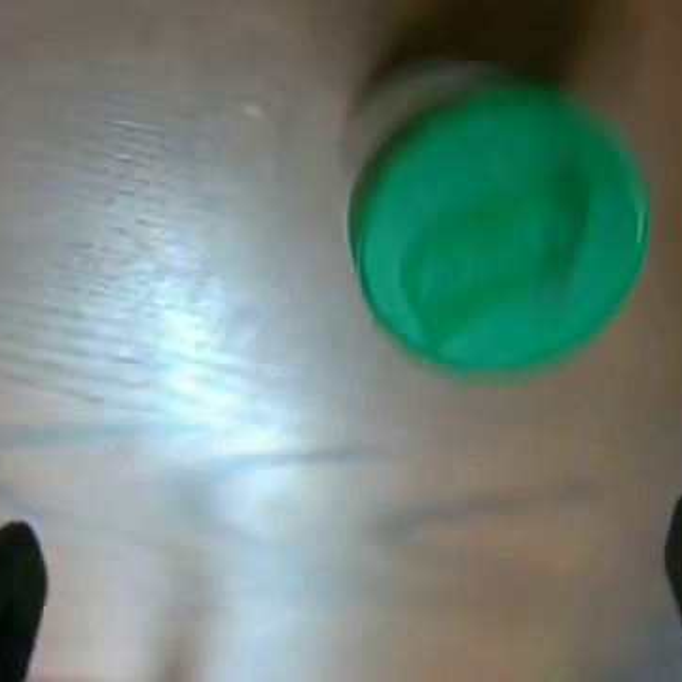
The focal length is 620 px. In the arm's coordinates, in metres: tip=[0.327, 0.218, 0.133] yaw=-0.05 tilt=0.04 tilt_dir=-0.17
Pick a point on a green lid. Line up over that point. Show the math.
Green lid: at (501, 197)
Spot straight below the gripper: (326, 268)
Offset right in the image ≈ 0.036 m
Offset up in the image ≈ 0.044 m
Image right, in the arm's axes = (cos(yaw), sin(yaw)) = (cos(-0.05), sin(-0.05)) = (0.999, -0.050)
Image up, in the arm's axes = (-sin(yaw), cos(yaw)) = (0.050, 0.999)
Move = offset right × image right + offset up × image up = 0.036 × (0.999, -0.050) + 0.044 × (0.050, 0.999) = (0.038, 0.042) m
Target = tip + move = (0.327, 0.218) + (0.038, 0.042) = (0.365, 0.260) m
Length of the move = √(0.038² + 0.042²) = 0.057 m
Lined up to begin with (within 0.02 m)? 0.057 ≥ 0.02, so no
